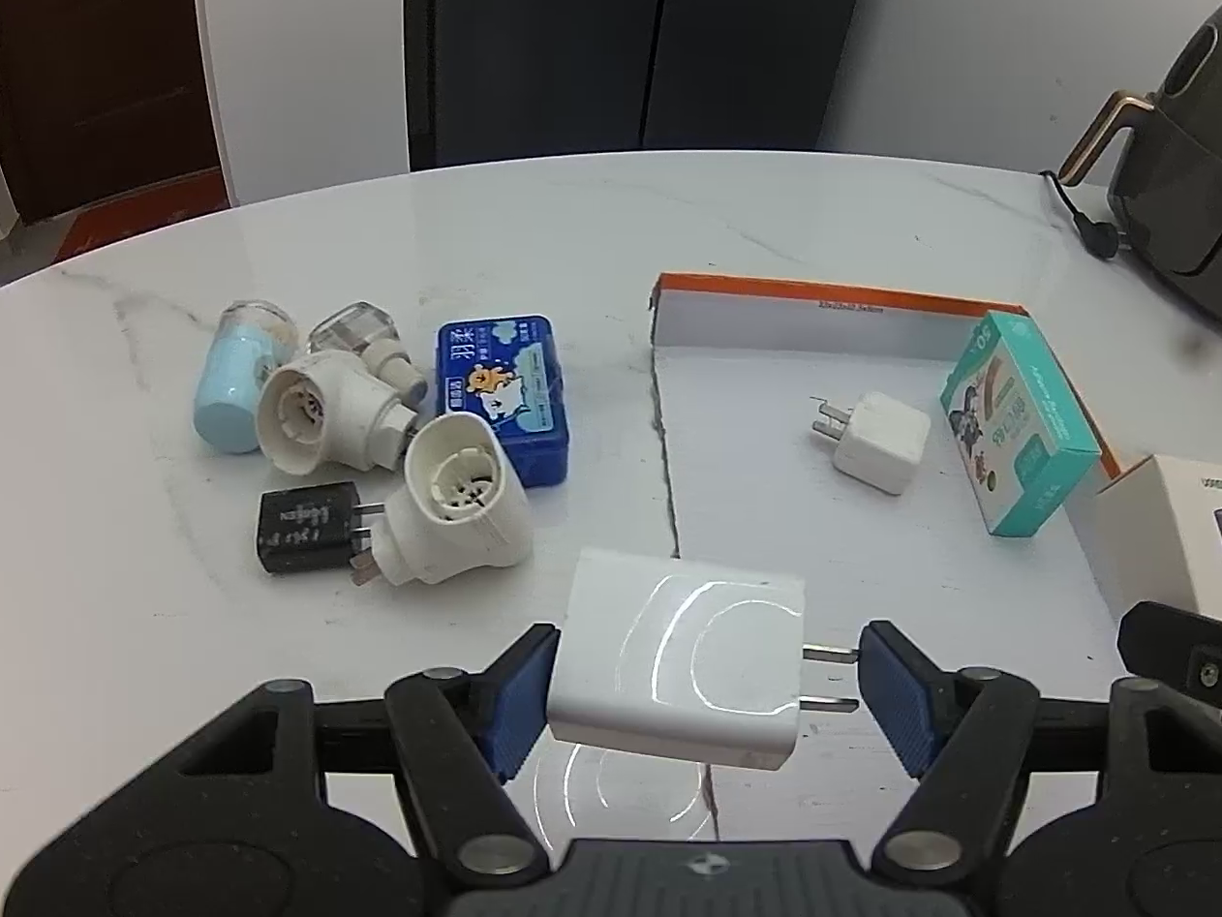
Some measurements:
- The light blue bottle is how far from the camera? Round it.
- ~28cm
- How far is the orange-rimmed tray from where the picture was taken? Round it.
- ~38cm
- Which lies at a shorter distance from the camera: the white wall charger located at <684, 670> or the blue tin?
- The white wall charger
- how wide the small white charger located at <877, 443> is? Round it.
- ~6cm
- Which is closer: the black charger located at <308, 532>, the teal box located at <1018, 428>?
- The black charger
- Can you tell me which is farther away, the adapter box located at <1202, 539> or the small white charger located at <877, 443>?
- The small white charger
